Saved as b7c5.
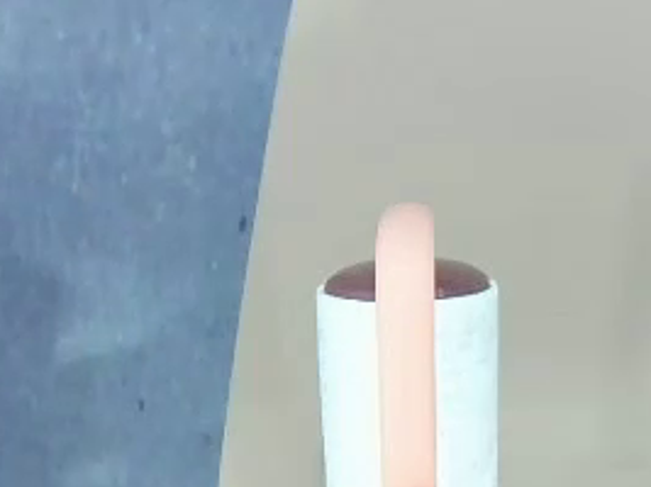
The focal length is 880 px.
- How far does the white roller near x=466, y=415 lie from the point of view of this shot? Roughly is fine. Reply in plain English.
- The photo places the white roller near x=466, y=415 at a depth of 8 inches.
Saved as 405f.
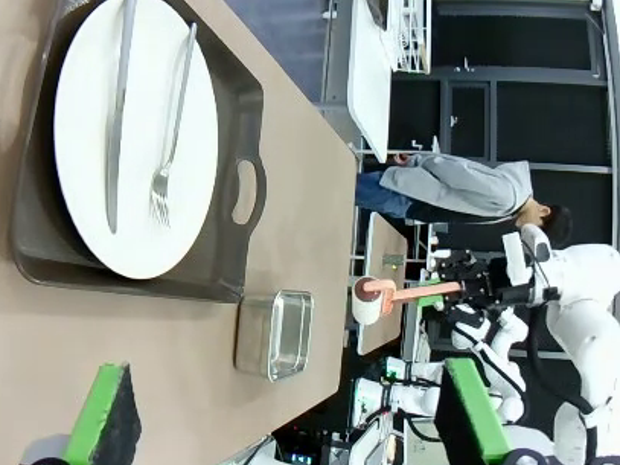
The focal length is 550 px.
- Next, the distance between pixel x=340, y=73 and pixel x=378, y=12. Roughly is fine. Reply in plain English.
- The estimated distance from pixel x=378, y=12 to pixel x=340, y=73 is 13 inches.
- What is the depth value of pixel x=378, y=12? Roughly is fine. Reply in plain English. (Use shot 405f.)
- The distance from the camera to pixel x=378, y=12 is 66 inches.
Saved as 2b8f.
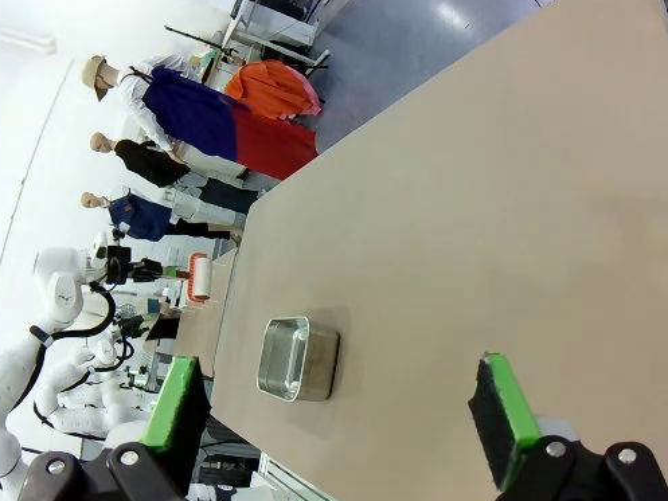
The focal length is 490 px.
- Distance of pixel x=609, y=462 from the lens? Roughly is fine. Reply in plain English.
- The distance from the camera to pixel x=609, y=462 is 3 inches.
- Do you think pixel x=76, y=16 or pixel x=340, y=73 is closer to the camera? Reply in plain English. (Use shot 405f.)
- Between pixel x=76, y=16 and pixel x=340, y=73, the one that comes first in depth is pixel x=76, y=16.
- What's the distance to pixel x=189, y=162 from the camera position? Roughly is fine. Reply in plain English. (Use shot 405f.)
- From the lens, pixel x=189, y=162 is about 22 inches away.
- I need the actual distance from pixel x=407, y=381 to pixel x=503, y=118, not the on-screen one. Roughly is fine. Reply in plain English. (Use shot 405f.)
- The distance from pixel x=407, y=381 to pixel x=503, y=118 is 109 inches.
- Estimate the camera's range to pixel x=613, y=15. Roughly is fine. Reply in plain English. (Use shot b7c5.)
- From the look of it, pixel x=613, y=15 is 12 inches from the camera.
